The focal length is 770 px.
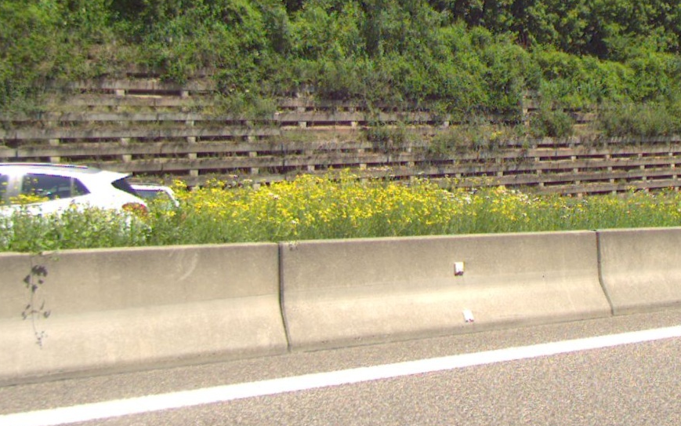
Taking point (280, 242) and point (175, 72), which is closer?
point (280, 242)

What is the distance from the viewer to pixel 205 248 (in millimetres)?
6059

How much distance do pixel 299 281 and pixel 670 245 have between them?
14.5ft

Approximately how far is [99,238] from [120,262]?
444 millimetres

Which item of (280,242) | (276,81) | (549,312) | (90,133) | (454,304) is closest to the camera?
(280,242)

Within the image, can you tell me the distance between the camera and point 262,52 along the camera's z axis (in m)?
31.3

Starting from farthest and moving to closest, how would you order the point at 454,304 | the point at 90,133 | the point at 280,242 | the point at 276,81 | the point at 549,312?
1. the point at 276,81
2. the point at 90,133
3. the point at 549,312
4. the point at 454,304
5. the point at 280,242

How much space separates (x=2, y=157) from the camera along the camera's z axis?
26481mm

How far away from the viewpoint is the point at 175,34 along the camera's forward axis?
29761 mm

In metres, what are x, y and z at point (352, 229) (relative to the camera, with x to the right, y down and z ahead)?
(0.12, 0.14, 7.21)

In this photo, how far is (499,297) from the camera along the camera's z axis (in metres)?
7.15

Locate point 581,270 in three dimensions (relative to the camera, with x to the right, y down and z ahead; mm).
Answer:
(2448, 557, 7747)

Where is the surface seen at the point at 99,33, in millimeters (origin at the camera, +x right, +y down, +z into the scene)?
(-8764, -6340, 28561)

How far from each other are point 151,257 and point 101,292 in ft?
1.37

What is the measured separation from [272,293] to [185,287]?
2.38 feet

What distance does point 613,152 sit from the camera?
128ft

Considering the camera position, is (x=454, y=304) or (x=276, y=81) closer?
(x=454, y=304)

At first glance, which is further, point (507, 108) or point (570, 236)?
point (507, 108)

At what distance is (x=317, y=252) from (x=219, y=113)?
24216 millimetres

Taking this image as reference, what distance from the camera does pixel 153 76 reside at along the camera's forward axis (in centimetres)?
2935

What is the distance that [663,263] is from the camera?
8312 millimetres

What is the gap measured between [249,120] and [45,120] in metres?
7.41

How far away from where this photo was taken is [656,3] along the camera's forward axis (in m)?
48.9
